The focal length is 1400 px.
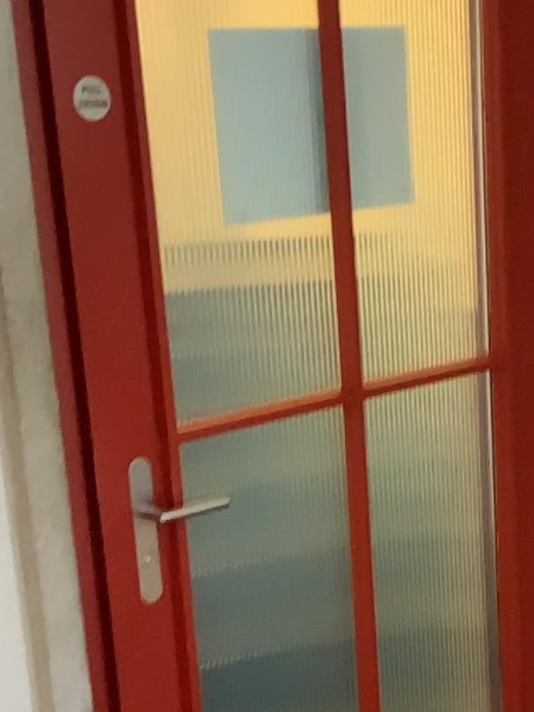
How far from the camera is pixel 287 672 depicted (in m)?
2.43

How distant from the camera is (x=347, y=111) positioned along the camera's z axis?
94.0 inches

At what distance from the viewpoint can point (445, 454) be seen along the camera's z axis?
270 cm

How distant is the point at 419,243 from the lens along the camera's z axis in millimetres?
2534

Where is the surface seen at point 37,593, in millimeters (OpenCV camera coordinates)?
(-325, 336, 1985)

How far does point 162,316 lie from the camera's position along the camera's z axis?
86.1 inches

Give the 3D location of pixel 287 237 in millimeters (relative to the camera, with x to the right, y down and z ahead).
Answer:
(35, -195, 2341)

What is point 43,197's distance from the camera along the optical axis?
202cm

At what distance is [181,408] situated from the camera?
7.35 feet

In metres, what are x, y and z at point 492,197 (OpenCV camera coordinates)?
(0.42, -0.29, 2.60)

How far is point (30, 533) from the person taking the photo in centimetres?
198

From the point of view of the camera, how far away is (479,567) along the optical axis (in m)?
2.70
